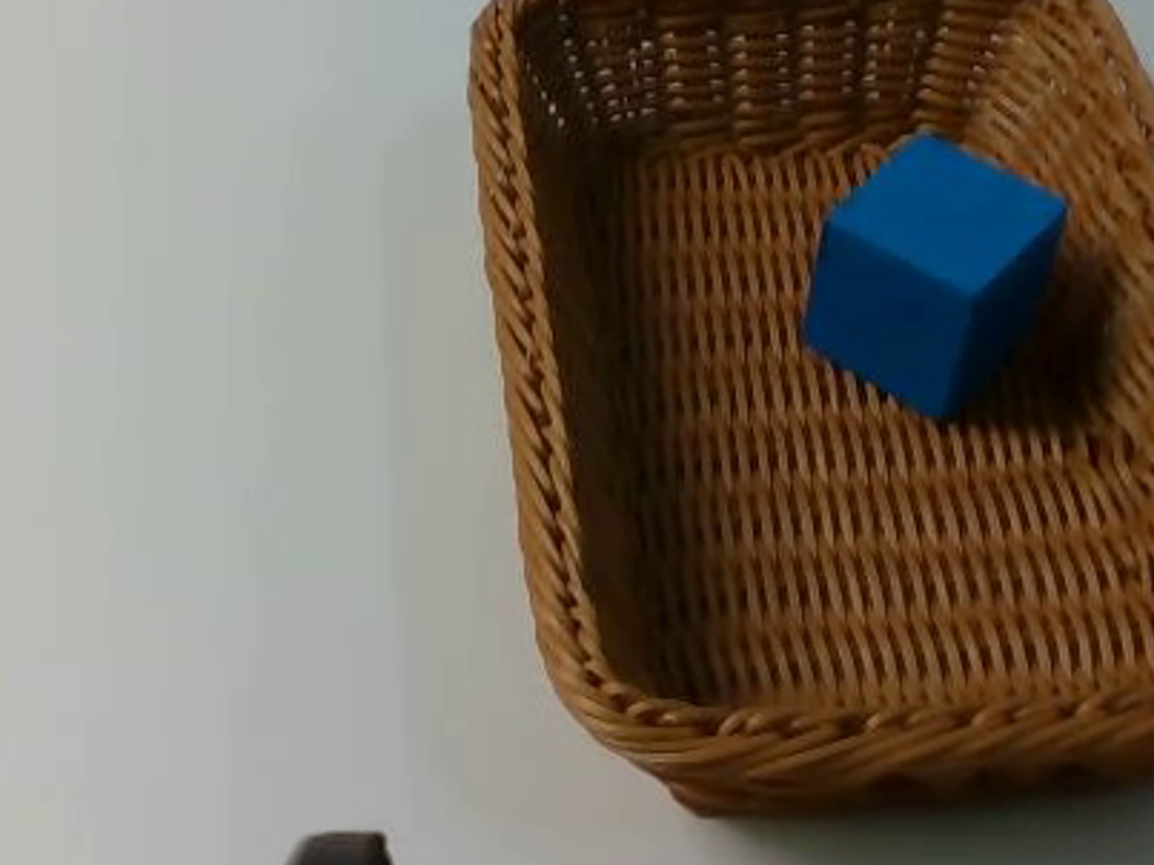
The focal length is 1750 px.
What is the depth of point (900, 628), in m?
0.469
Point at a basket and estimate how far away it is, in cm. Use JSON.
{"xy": [814, 594], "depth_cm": 47.7}
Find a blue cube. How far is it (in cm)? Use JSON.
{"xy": [934, 259], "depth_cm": 48.3}
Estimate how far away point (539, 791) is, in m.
0.451
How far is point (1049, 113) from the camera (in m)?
0.562
